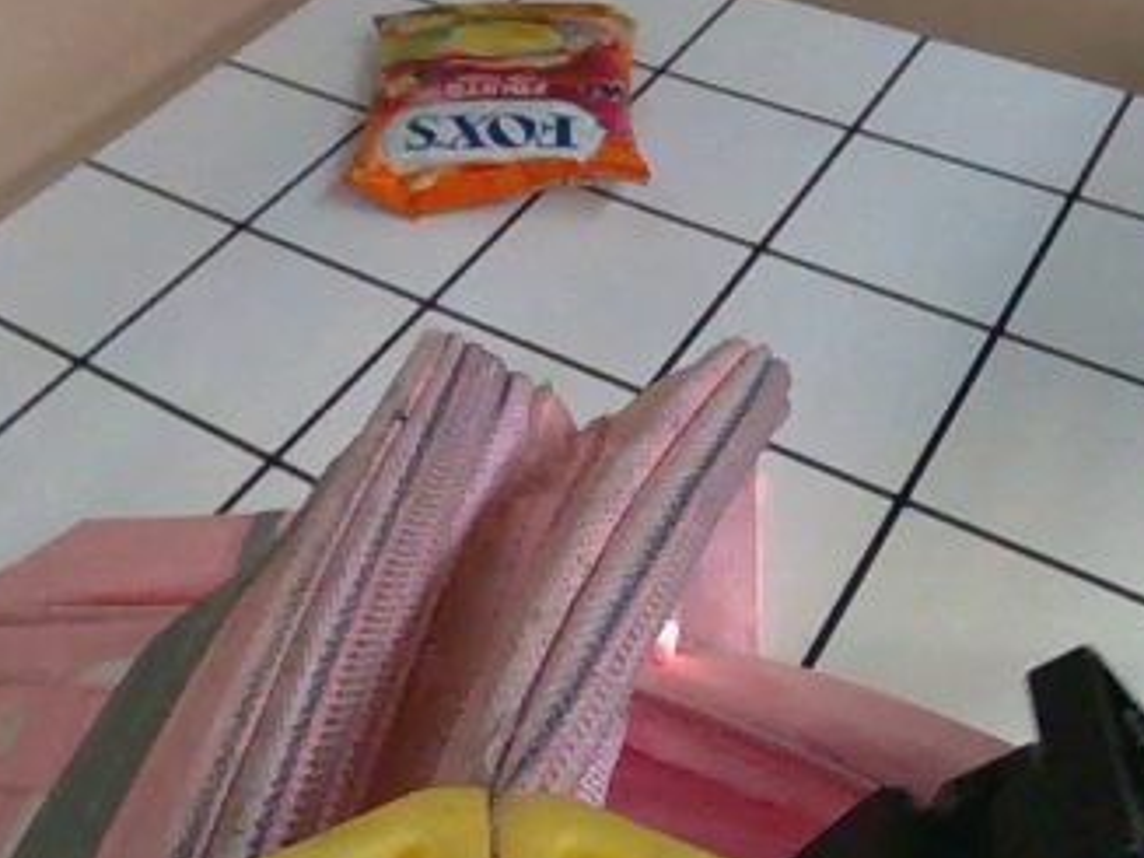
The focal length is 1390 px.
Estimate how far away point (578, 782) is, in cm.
11.1
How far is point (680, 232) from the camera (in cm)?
59.1
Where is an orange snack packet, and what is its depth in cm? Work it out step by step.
Pixel: (502, 99)
Opposite edges: (368, 118), (628, 87)
Size in pixels = √((628 − 368)² + (118 − 87)²) = 262 px
True size ≈ 11.9 cm
Distance from the camera = focal length × true size / size in pixels = 1390 × 11.9 / 262 = 63.1 cm
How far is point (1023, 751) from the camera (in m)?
0.185
